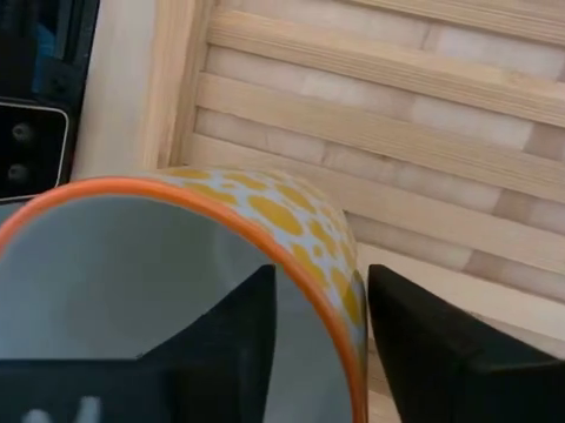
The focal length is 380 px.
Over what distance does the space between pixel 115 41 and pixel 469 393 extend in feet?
0.631

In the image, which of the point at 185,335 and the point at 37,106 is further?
the point at 37,106

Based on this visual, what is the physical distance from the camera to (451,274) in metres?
0.157

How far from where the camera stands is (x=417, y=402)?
0.075 metres

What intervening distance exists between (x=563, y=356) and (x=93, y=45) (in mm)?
250

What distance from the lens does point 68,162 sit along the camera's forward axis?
0.192 metres

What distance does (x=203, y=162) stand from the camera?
176 millimetres

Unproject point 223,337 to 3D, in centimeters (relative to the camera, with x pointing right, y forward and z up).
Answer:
(-1.0, 6.4, -2.1)

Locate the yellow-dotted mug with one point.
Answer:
(164, 282)

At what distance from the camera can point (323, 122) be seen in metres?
0.159

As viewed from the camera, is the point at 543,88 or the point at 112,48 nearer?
the point at 543,88

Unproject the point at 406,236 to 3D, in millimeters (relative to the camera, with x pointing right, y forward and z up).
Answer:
(52, 159, -11)

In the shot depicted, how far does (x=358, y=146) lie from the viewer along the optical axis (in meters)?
0.157

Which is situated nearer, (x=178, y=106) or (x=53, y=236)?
(x=53, y=236)

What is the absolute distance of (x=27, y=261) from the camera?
9.6 cm

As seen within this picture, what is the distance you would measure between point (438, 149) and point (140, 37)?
14.0 centimetres

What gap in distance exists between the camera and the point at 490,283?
15.4cm
